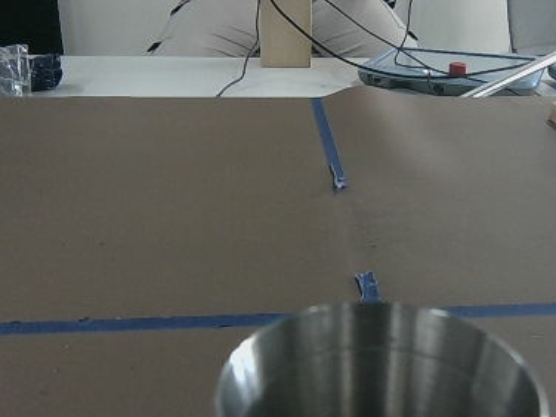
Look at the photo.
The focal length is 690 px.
Q: What distance is the spot at pixel (524, 241) from the camera at?
A: 15.6 inches.
Q: Is it the spot at pixel (3, 295) or the spot at pixel (299, 170) that's farther from the camera?
A: The spot at pixel (299, 170).
Q: Could you estimate how far the spot at pixel (485, 370) is from the camera?
A: 4.6 inches.
Q: Please compare the spot at pixel (73, 299) and the spot at pixel (188, 42) and say which is nearer to the camera.
A: The spot at pixel (73, 299).
Q: How far is the spot at pixel (145, 160) located from the spot at pixel (485, 370)?
A: 17.1 inches.
